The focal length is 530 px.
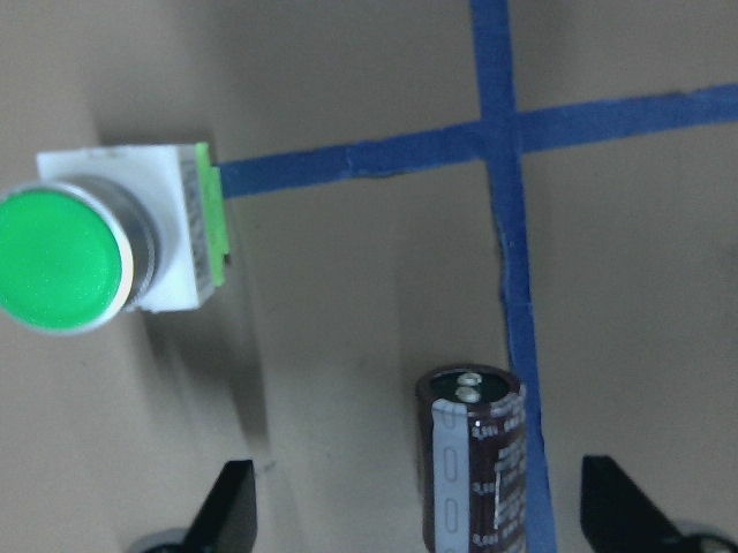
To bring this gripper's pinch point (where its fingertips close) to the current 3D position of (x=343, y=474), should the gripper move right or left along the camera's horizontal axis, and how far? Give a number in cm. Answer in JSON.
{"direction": "left", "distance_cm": 2.2}

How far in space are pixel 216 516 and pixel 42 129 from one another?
0.361 ft

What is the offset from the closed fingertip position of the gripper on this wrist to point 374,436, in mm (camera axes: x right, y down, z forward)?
(-12, -8, 7)

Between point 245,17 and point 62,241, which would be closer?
point 62,241

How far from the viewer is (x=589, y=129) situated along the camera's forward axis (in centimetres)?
14.6

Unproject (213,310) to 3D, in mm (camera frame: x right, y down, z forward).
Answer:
(-47, 10, 156)

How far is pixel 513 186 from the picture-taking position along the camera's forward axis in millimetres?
150

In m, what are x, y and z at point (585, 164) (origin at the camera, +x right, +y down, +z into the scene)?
(0.059, -0.031, 0.149)

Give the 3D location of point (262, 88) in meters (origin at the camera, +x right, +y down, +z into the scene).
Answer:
(-0.030, -0.050, 0.141)

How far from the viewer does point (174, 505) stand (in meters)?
0.172

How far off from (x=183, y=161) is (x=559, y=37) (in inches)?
3.97

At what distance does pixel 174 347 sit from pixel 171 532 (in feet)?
0.216

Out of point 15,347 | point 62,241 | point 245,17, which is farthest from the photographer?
point 15,347

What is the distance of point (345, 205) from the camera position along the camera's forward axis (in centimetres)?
15.0

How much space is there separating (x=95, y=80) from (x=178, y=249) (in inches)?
2.41

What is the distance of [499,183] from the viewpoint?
0.490 ft

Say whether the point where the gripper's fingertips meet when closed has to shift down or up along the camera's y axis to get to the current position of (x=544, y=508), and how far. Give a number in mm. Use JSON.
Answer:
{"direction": "down", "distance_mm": 19}

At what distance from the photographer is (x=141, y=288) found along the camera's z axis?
0.100 m

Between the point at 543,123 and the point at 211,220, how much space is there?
0.092 metres

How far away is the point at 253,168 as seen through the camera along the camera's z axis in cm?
14.6

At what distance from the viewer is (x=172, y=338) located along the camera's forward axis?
0.519 ft

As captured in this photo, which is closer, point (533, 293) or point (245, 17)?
point (245, 17)

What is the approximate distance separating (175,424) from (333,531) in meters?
0.063

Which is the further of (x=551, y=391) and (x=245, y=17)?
(x=551, y=391)

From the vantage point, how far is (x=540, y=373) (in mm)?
164

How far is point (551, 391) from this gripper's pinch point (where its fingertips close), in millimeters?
49

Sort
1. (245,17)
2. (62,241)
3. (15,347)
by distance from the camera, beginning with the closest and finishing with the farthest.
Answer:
(62,241)
(245,17)
(15,347)
